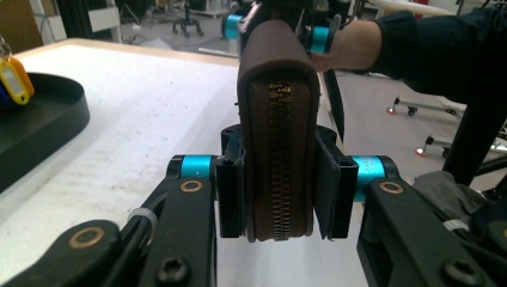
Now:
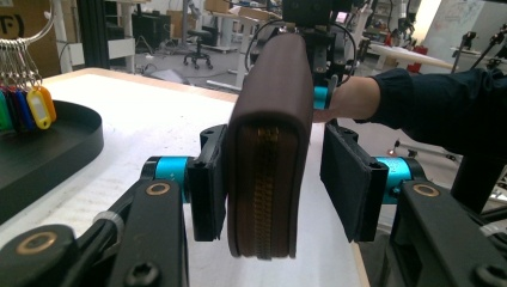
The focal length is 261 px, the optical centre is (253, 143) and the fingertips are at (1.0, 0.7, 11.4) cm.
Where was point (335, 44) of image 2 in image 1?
out of view
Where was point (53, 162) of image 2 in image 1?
[35, 137]
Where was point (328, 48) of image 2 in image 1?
out of view
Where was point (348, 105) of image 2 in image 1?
[347, 53]
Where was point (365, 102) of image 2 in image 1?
[365, 49]
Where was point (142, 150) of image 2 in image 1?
[131, 119]
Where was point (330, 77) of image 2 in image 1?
[332, 17]
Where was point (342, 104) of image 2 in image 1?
[341, 52]
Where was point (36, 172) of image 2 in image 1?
[18, 150]
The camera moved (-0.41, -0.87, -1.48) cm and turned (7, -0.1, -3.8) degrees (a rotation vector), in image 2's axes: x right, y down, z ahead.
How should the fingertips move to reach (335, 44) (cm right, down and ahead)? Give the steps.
Same point in image 1: out of view, so can't triangulate
Depth by eye ≈ 24.2 cm
Right of the camera = (x − centre x) × depth / focal length = (335 − 253) × 24.2 / 261 = 7.6 cm
Down from the camera = (y − centre y) × depth / focal length = (44 − 143) × 24.2 / 261 = -9.2 cm
From the fingertips = (right, down, depth) − fingertips = (7.6, -9.2, 24.2) − (1.0, 0.7, 11.4) = (6.6, -9.9, 12.8) cm
Between the fingers? no
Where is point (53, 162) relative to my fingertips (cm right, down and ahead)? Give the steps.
Same point in image 1: (35, 137)
Lens distortion: small
Corrected for the turn = (35, 137) rotated by (-7, 0.1, 3.8) degrees = (35, 154)
Parallax in x = 35 − 53 = -18 px
Pixels from centre = 35 − 253 = -218 px
Depth = (focal length × move right − pixels from centre × move ahead) / parallax = (261 × (-0.41) − (-218) × (-1.48)) / (-18) = (-107.01 − 322.64) / (-18) = -429.65 / (-18) = 23.9 cm
Right of the camera ≈ -18.6 cm
Down from the camera ≈ 1.7 cm
From the fingertips = (right, down, depth) − fingertips = (-18.6, 1.7, 23.9) − (1.0, 0.7, 11.4) = (-19.6, 1.0, 12.5) cm
Between the fingers? no
